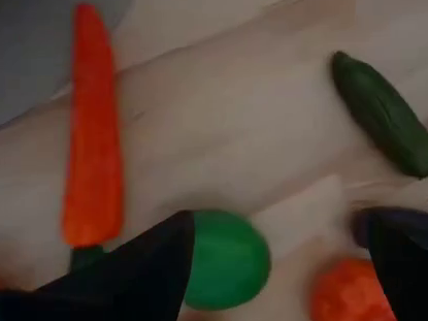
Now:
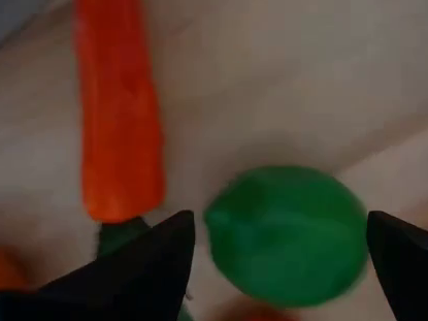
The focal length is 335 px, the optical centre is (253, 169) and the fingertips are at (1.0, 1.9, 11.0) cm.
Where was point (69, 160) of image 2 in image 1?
[50, 202]
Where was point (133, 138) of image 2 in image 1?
[104, 186]
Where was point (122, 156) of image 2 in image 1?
[95, 198]
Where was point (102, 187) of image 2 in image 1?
[78, 219]
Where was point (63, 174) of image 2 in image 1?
[44, 213]
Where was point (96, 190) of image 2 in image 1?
[73, 222]
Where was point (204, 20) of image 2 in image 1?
[157, 110]
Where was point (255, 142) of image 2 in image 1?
[190, 191]
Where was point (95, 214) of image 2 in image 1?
[70, 239]
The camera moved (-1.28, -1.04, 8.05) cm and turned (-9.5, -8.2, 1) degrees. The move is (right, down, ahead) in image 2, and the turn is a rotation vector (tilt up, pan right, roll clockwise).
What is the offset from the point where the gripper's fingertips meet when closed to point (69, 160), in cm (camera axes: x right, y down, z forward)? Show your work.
In image 1: (50, 202)
Lens distortion: small
With the camera's turn undone = (50, 202) rotated by (9.5, 8.2, -1) degrees = (111, 149)
Disparity in x = 111 - 69 = 42 px
Pixels from centre = 111 - 253 = -142 px
Depth = (focal length * move right - pixels from centre * move ahead) / disparity = (335 * (-1.28) - (-142) * 8.05) / 42 = (-428.8 - (-1143.1)) / 42 = 714.3 / 42 = 17.0 cm
Right of the camera = (x - centre x) * depth / focal length = (69 - 253) * 17.0 / 335 = -9.3 cm
Down from the camera = (y - centre y) * depth / focal length = (160 - 169) * 17.0 / 335 = -0.5 cm
From the fingertips = (right, down, depth) - fingertips = (-9.3, -0.5, 17.0) - (1.0, 1.9, 11.0) = (-10.3, -2.4, 6.0) cm
Between the fingers? no
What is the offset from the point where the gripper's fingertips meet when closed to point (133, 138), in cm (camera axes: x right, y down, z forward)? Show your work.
In image 1: (104, 186)
Lens distortion: small
With the camera's turn undone = (104, 186) rotated by (9.5, 8.2, -1) degrees = (158, 133)
Disparity in x = 158 - 133 = 25 px
Pixels from centre = 158 - 253 = -95 px
Depth = (focal length * move right - pixels from centre * move ahead) / disparity = (335 * (-1.28) - (-95) * 8.05) / 25 = (-428.8 - (-764.75)) / 25 = 335.95 / 25 = 13.4 cm
Right of the camera = (x - centre x) * depth / focal length = (133 - 253) * 13.4 / 335 = -4.8 cm
Down from the camera = (y - centre y) * depth / focal length = (138 - 169) * 13.4 / 335 = -1.2 cm
From the fingertips = (right, down, depth) - fingertips = (-4.8, -1.2, 13.4) - (1.0, 1.9, 11.0) = (-5.8, -3.1, 2.4) cm
Between the fingers? no
